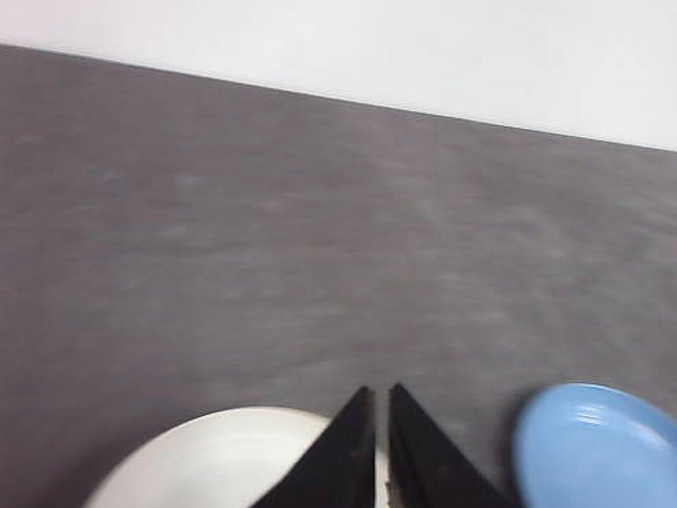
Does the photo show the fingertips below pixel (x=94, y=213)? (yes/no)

Yes.

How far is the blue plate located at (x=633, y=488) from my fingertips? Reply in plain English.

Distance from the claw tips to the blue plate located at (x=633, y=488) is estimated at 0.448 meters.

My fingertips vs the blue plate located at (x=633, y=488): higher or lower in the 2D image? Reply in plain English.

The fingertips are higher in the 2D image.

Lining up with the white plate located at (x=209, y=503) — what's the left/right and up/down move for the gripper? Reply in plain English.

The end effector points straight at the white plate located at (x=209, y=503) after shifting 0.106 meters left and 0.203 meters down.

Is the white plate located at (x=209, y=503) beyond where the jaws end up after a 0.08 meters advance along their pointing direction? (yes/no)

Yes

